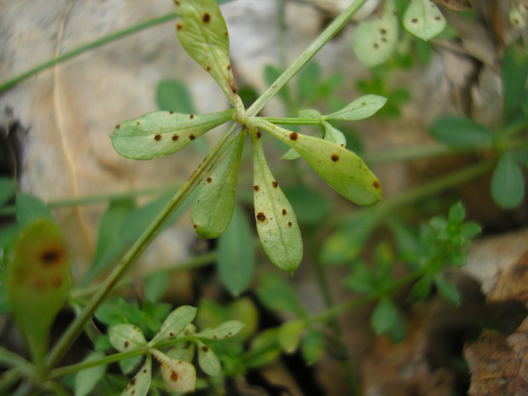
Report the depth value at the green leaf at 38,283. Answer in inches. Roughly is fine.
About 2 inches.
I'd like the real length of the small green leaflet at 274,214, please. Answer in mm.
About 16 millimeters.
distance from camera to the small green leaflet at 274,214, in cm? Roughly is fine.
About 7 centimeters.
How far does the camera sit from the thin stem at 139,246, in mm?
About 63 millimeters.
